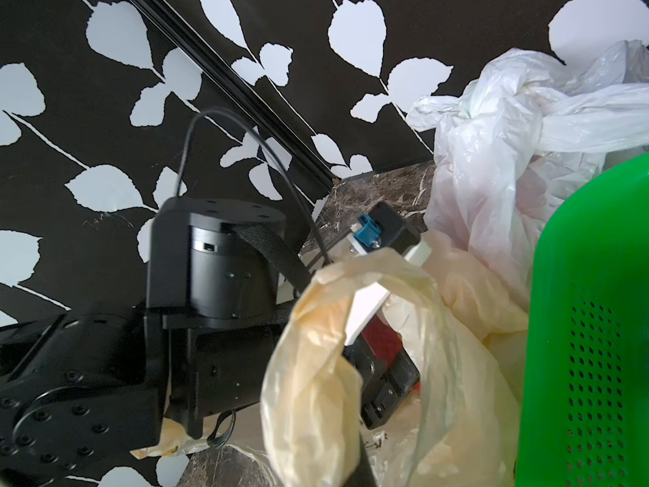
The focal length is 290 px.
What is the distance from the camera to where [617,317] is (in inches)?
7.65

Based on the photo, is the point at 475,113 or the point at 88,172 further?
the point at 88,172

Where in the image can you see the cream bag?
(315, 351)

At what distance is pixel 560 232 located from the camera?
0.184 meters

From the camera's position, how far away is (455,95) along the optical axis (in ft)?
1.385

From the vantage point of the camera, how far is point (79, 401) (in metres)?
0.133

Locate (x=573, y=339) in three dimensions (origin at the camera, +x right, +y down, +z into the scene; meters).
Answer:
(0.144, 0.052, 0.162)

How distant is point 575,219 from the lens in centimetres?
18.3

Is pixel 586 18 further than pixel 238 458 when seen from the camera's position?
No

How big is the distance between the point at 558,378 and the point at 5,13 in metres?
0.779

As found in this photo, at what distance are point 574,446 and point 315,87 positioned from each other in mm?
558

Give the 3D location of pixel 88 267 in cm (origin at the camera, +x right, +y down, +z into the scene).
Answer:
(-40.8, 3.9, 52.3)

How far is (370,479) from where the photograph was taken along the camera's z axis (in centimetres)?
6.8

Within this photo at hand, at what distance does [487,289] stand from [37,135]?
0.663 metres

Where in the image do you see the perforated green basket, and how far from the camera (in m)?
(555, 307), 0.165 m

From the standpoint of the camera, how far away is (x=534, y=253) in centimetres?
19.2

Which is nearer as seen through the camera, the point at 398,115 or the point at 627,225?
the point at 627,225

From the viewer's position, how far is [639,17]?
0.888ft

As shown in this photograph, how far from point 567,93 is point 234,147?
58.0 centimetres
